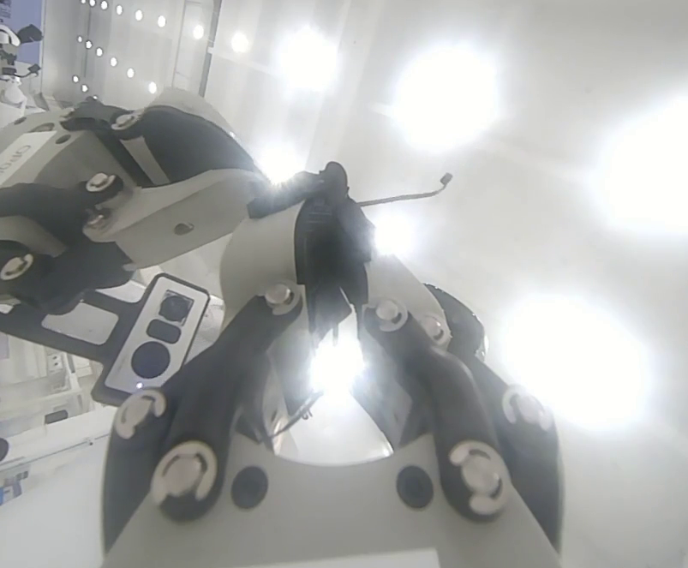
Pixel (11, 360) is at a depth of 4.6 m.
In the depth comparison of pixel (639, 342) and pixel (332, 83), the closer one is pixel (639, 342).
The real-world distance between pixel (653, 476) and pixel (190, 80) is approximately 6.4 m.
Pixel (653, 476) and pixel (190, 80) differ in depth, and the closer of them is pixel (653, 476).
